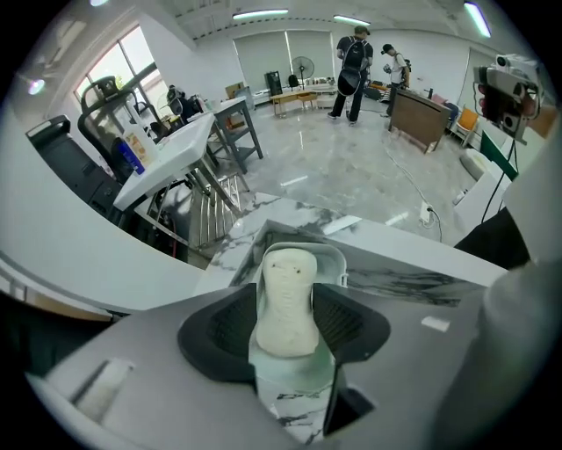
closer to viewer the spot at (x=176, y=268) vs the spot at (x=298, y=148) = the spot at (x=176, y=268)
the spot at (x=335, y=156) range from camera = 1.46 metres
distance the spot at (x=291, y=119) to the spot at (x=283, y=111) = 0.82 metres
